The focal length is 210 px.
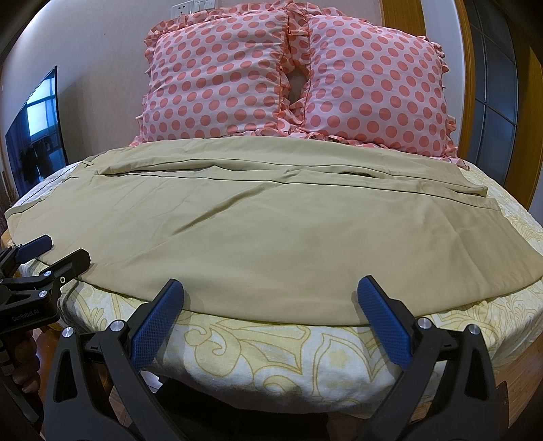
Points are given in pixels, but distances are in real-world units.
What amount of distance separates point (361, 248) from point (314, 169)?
14.7 cm

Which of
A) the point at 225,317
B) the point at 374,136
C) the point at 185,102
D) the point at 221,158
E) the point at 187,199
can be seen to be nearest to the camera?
the point at 225,317

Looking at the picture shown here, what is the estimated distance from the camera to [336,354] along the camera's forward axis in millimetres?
79

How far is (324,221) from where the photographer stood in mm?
169

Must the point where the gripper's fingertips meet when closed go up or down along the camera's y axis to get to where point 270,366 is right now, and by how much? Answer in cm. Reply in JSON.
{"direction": "down", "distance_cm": 2.8}

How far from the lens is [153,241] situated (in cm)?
15.1

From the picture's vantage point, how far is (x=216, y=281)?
0.388 feet

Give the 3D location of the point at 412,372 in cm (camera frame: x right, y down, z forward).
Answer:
(4.3, 4.5, 3.9)

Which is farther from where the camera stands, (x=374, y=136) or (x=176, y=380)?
(x=374, y=136)

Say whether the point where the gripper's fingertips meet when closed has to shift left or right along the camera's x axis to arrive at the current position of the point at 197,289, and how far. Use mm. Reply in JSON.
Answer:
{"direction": "left", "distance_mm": 44}

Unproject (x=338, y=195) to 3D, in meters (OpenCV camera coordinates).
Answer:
(0.069, -0.027, 0.204)

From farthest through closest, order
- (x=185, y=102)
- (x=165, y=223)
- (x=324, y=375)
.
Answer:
(x=185, y=102) > (x=165, y=223) > (x=324, y=375)

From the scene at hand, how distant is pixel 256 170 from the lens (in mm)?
258

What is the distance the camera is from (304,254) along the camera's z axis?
0.137m

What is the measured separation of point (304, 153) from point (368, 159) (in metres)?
0.102

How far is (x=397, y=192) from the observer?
20.8 centimetres

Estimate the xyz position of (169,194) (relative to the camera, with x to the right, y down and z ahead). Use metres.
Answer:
(-0.114, -0.031, 0.215)

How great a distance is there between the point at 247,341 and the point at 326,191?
0.168 meters

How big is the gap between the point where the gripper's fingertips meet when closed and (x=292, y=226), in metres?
0.052

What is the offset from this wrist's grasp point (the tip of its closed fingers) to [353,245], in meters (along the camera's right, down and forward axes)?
(0.059, -0.019, 0.014)

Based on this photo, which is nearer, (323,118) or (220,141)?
(220,141)

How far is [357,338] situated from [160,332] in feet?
0.306

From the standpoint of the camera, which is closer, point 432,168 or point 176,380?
point 176,380

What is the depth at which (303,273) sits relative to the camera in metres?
0.123

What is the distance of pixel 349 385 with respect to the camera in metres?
0.066

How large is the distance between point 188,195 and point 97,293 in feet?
0.453

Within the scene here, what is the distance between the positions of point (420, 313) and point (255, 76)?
0.530 meters
